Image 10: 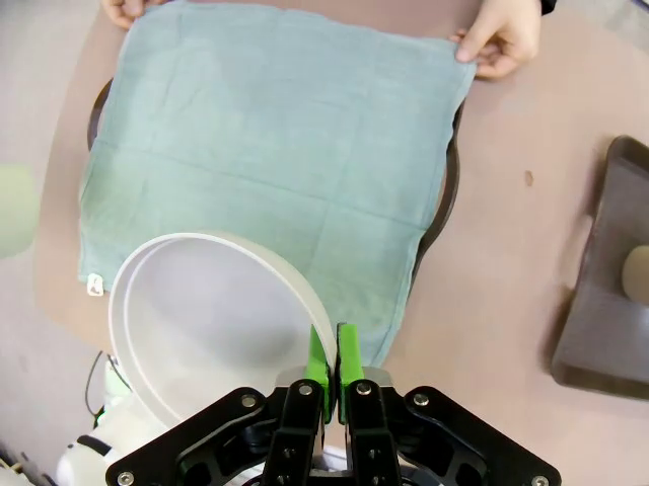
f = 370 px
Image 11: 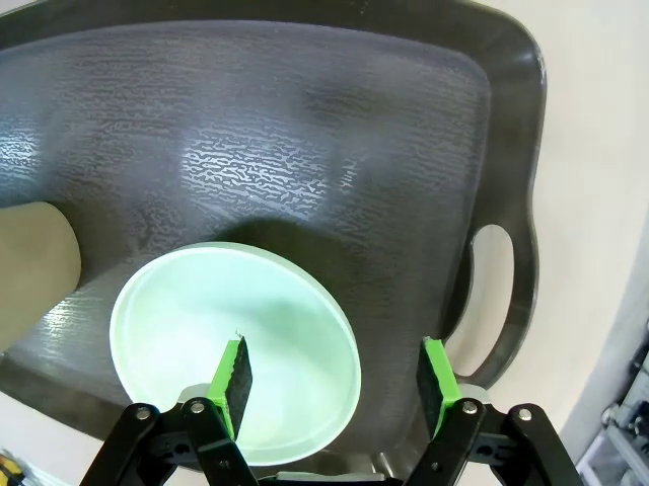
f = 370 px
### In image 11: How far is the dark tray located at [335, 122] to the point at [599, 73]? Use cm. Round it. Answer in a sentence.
Measured point to point, the dark tray located at [335, 122] and the point at [599, 73] are 16 cm apart.

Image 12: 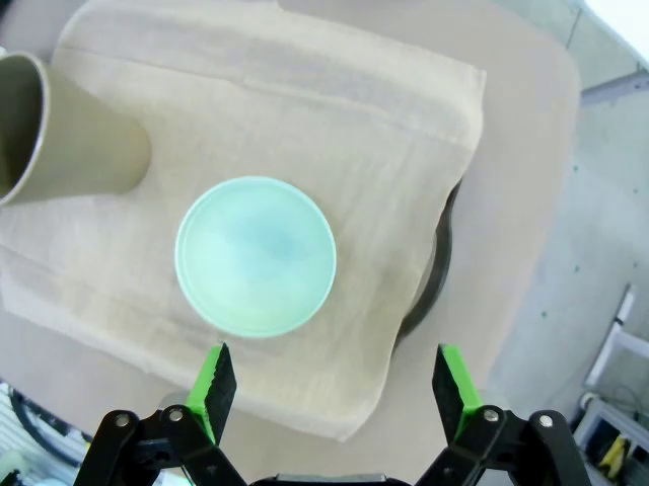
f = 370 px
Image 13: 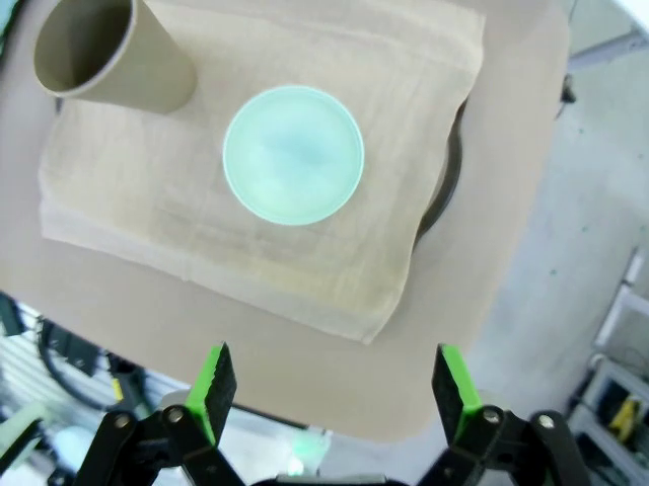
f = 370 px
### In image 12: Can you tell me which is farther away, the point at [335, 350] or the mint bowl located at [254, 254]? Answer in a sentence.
Between the point at [335, 350] and the mint bowl located at [254, 254], the one lying at greater depth is the point at [335, 350].

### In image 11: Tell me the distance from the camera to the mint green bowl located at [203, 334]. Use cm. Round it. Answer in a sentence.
The z-distance from the camera to the mint green bowl located at [203, 334] is 16 cm.

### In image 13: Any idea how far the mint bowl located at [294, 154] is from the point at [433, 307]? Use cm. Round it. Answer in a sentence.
Between the mint bowl located at [294, 154] and the point at [433, 307], the distance is 21 cm.

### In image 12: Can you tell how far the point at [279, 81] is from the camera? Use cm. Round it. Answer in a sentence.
Seen from the camera, the point at [279, 81] lies at a depth of 28 cm.

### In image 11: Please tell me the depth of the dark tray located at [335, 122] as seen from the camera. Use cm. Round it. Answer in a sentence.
The dark tray located at [335, 122] sits 17 cm from the camera.

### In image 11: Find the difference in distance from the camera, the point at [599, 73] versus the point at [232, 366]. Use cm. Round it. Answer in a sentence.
The depth of the point at [599, 73] exceeds that of the point at [232, 366] by 4 cm.

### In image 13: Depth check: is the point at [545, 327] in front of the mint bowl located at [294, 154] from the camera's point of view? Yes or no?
no

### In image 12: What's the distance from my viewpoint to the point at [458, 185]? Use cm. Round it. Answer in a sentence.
The camera is separated from the point at [458, 185] by 28 cm.

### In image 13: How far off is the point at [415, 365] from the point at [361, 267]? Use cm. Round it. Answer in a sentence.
The estimated distance from the point at [415, 365] to the point at [361, 267] is 13 cm.

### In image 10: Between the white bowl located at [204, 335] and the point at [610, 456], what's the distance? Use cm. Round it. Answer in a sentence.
The Euclidean distance from the white bowl located at [204, 335] to the point at [610, 456] measures 56 cm.

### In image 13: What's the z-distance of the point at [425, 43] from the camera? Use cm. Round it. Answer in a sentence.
The z-distance from the camera to the point at [425, 43] is 31 cm.

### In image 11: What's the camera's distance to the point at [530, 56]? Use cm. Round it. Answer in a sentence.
From the lens, the point at [530, 56] is about 13 cm away.

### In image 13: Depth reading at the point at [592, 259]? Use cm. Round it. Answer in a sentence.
The z-distance from the camera to the point at [592, 259] is 129 cm.

